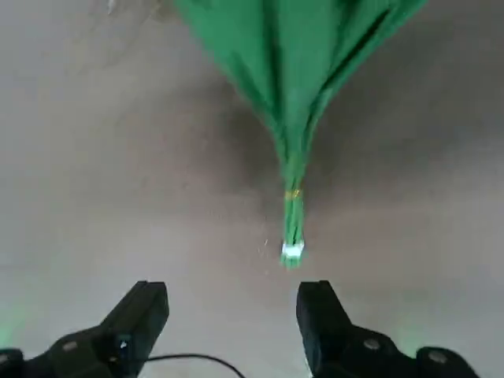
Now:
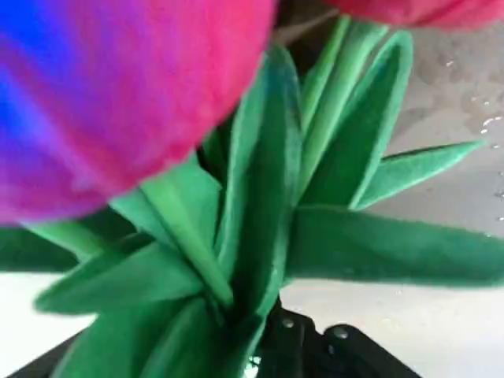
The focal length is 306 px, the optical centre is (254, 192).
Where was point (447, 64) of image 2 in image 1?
out of view
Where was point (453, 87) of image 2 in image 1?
out of view
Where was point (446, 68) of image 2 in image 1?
out of view
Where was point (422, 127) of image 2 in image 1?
out of view
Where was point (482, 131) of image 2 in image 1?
out of view
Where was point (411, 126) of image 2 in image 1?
out of view
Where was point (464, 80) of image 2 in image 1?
out of view
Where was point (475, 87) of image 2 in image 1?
out of view
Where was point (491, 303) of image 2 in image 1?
out of view
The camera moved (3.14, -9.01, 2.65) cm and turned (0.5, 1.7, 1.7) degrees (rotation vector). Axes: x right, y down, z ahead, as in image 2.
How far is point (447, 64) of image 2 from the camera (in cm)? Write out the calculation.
Same point in image 1: out of view, so can't triangulate
Estimated depth ≈ 9.5 cm
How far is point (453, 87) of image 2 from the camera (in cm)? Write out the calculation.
Same point in image 1: out of view, so can't triangulate
Estimated depth ≈ 10.0 cm
